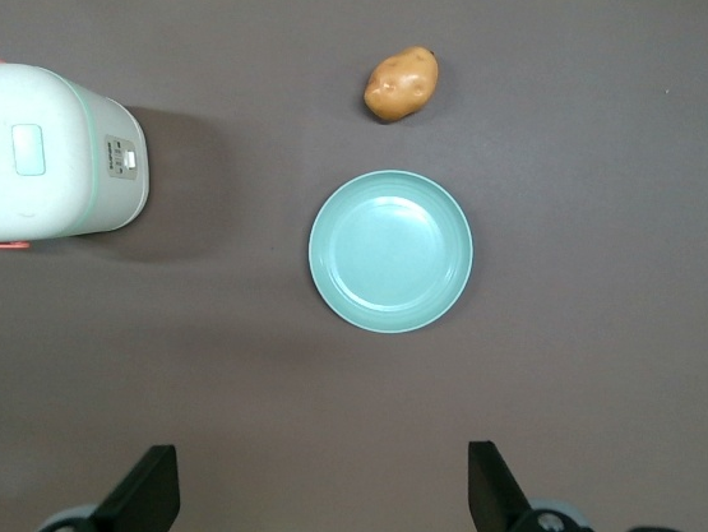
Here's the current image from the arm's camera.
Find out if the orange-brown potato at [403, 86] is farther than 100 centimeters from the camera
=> Nope
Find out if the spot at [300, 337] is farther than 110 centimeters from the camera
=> Nope
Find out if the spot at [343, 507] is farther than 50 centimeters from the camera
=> Yep
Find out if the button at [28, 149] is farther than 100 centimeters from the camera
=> Nope
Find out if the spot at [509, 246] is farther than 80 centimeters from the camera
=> Nope
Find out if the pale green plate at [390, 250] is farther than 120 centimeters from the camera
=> Nope
